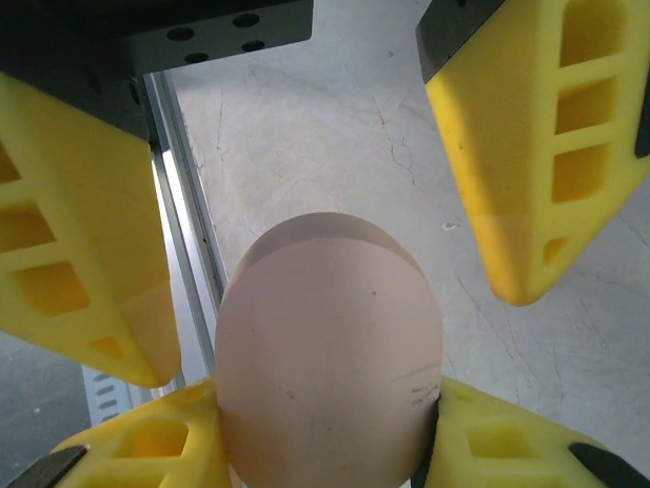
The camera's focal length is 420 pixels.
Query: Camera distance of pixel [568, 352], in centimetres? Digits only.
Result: 24.4
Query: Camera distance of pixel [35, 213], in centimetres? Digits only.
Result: 6.4
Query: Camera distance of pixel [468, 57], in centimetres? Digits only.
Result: 8.1
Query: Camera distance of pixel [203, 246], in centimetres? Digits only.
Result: 32.1
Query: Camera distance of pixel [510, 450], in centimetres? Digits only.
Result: 6.4
